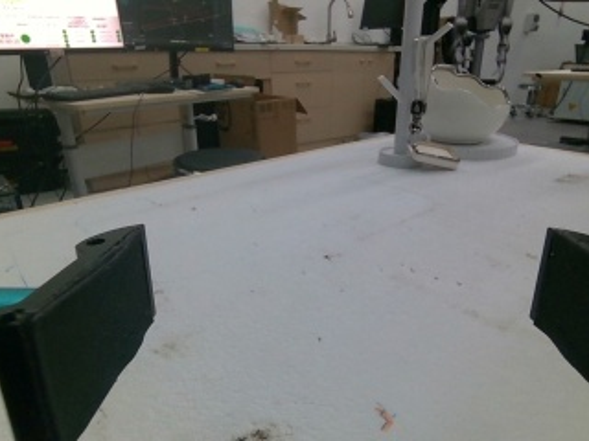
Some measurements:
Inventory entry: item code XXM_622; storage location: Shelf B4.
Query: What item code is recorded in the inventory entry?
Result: XXM_622
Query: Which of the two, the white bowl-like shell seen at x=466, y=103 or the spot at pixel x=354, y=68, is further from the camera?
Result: The spot at pixel x=354, y=68.
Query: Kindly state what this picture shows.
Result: The picture shows a gripper's view across a marked white table in a room that resembles a laboratory or workshop.
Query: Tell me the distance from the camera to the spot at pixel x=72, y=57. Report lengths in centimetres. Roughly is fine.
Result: 206 centimeters.
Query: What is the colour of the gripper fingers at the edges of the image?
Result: The gripper fingers are black.
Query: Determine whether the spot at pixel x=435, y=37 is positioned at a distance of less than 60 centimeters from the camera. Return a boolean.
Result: True
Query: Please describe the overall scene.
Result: A white work surface with scattered marks and debris extends between two gripper fingers. At its far end stand a pale upright post and a white, bowl-like object. Behind it are monitors, a cardboard box, and a counter with light wooden cabinets and drawers.
